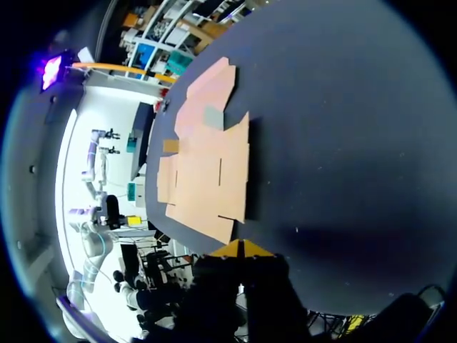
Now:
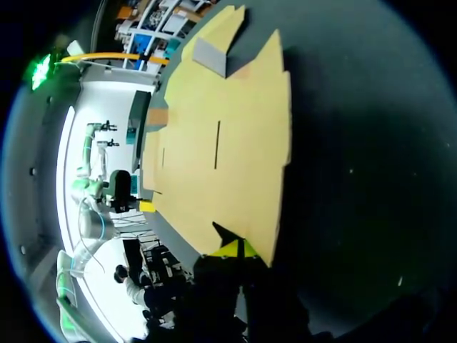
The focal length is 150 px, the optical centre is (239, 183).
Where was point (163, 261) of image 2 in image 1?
[158, 267]
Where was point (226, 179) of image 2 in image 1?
[222, 188]
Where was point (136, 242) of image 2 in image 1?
[133, 247]
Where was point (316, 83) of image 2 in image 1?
[262, 145]
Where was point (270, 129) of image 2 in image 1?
[241, 166]
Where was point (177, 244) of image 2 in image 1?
[186, 234]
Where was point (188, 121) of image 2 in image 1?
[199, 151]
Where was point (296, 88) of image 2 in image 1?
[254, 147]
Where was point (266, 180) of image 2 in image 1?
[239, 188]
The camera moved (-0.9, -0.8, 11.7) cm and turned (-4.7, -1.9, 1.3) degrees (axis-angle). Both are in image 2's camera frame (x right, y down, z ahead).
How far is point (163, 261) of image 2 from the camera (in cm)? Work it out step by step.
In image 1: (158, 267)
Lens distortion: too large to triangulate
Depth ≈ 185.7 cm
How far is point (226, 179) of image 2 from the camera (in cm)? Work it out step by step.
In image 1: (222, 188)
Lens distortion: small
Without the rotation = (222, 188) rotated by (4.7, 1.9, -1.3) degrees = (227, 176)
Disparity in y = 176 - 179 = -3 px, too small to triangulate
Depth ≈ 11.4 cm
